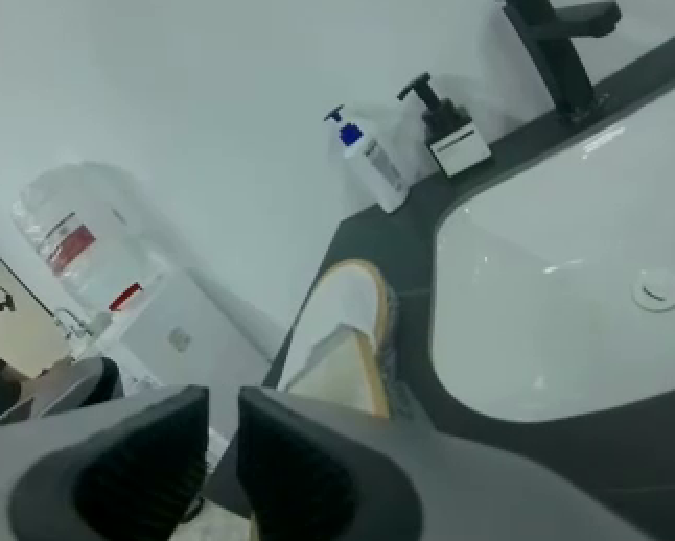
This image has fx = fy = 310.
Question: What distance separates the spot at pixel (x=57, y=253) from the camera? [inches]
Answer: 23.4 inches

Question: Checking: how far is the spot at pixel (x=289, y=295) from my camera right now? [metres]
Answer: 0.786 metres

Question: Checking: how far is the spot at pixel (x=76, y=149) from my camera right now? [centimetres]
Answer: 64.0 centimetres

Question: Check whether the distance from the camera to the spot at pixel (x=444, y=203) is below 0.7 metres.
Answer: Yep

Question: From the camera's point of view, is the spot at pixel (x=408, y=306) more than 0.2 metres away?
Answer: Yep

